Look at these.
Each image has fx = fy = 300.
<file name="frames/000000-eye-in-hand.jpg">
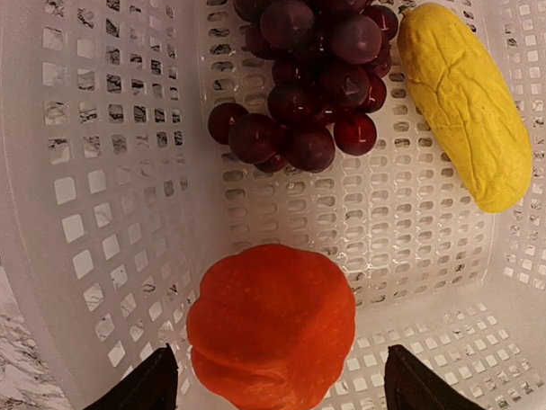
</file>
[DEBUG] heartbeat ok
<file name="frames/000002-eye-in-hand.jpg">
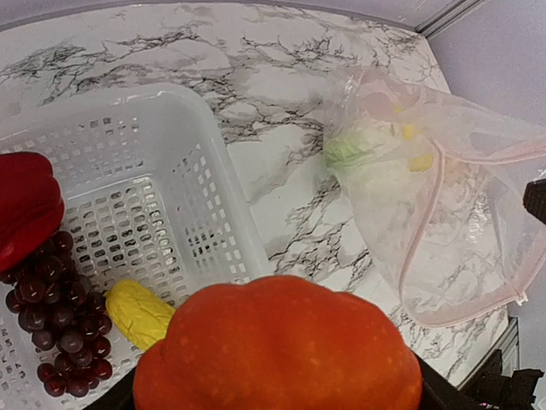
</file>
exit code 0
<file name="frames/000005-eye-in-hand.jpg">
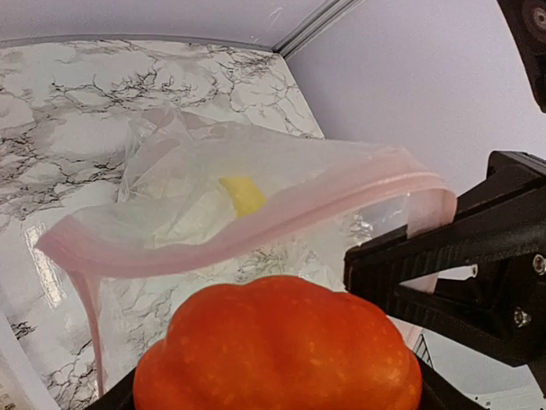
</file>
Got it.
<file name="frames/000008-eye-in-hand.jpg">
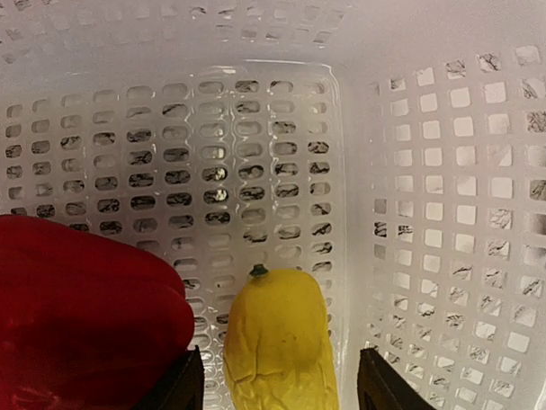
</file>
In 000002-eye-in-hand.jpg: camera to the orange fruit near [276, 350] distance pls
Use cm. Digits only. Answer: 5.9
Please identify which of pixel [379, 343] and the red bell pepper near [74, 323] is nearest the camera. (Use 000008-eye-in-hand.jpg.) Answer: red bell pepper near [74, 323]
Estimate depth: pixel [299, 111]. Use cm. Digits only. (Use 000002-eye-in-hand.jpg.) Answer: 37.4
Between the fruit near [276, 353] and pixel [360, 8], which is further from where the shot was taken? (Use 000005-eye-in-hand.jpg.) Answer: pixel [360, 8]
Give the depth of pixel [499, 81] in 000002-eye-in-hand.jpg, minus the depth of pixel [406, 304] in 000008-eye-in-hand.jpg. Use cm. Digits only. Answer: 35.5
